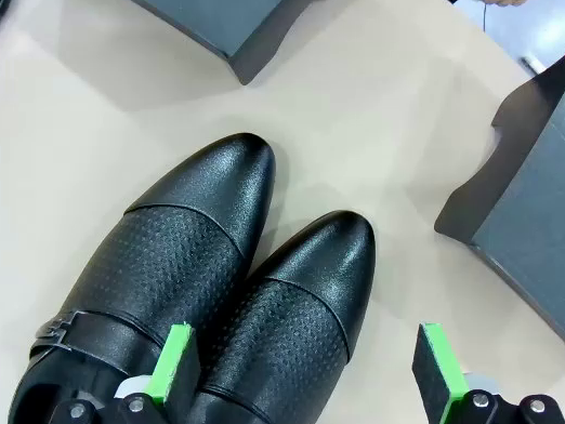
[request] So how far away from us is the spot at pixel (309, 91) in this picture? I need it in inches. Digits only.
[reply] 11.2
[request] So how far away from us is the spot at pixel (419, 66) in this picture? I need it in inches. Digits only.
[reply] 12.0
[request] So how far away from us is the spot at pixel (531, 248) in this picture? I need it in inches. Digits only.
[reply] 8.7
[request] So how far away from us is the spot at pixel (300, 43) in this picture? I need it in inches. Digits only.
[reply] 11.5
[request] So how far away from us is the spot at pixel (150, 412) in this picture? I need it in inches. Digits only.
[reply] 3.5
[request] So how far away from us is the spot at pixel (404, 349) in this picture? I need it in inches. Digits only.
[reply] 10.3
